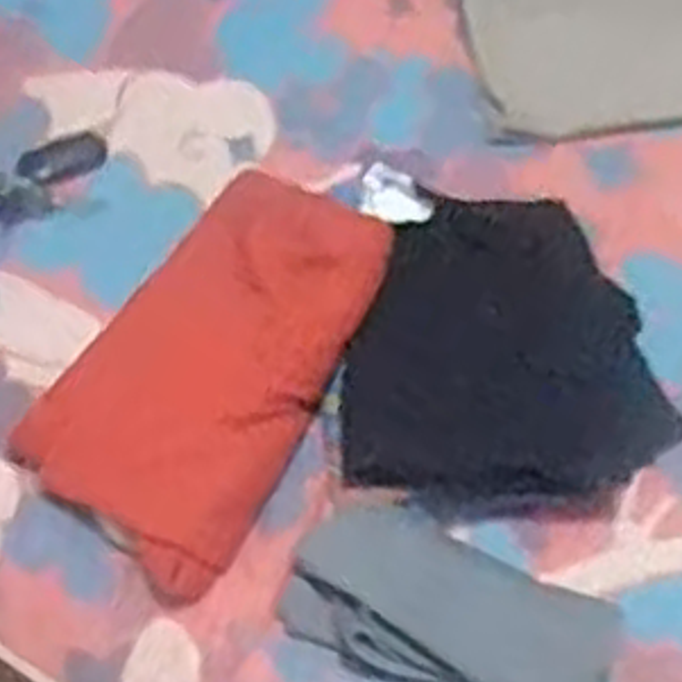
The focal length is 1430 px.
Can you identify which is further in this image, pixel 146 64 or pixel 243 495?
pixel 146 64

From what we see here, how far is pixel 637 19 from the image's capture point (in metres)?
1.06

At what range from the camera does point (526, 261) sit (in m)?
0.94

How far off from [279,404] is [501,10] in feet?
1.21

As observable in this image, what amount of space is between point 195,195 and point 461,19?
23.7 cm

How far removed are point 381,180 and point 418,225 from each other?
0.04m

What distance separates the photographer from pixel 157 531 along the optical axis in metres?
0.85

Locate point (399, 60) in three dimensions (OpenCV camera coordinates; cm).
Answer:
(4.2, -20.2, 103.0)

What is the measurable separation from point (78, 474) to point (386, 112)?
1.132 ft

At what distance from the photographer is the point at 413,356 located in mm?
898

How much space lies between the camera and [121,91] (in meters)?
1.01

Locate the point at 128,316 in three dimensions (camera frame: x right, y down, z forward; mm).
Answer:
(-134, -16, 891)

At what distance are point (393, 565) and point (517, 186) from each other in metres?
0.29

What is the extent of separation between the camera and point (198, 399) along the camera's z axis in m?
0.86

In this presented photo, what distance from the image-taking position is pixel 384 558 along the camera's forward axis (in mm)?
857

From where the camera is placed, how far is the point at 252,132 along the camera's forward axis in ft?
3.30

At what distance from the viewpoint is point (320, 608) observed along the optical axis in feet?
2.80

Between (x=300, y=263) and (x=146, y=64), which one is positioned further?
(x=146, y=64)

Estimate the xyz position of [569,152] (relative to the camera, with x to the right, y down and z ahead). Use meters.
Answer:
(0.160, -0.132, 1.013)

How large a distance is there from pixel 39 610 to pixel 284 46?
44.2cm
